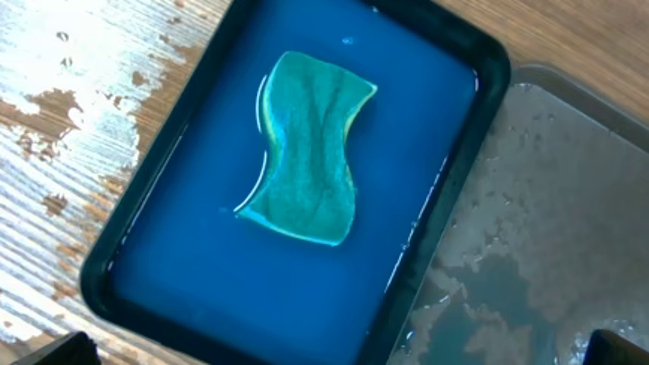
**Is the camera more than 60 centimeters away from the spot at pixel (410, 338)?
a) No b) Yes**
a)

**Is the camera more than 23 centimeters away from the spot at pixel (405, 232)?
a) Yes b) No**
a)

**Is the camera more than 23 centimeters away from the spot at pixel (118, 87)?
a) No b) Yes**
b)

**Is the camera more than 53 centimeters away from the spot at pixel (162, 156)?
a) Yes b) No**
b)

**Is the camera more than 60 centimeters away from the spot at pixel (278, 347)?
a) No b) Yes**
a)

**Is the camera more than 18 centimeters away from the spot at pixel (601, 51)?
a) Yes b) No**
a)

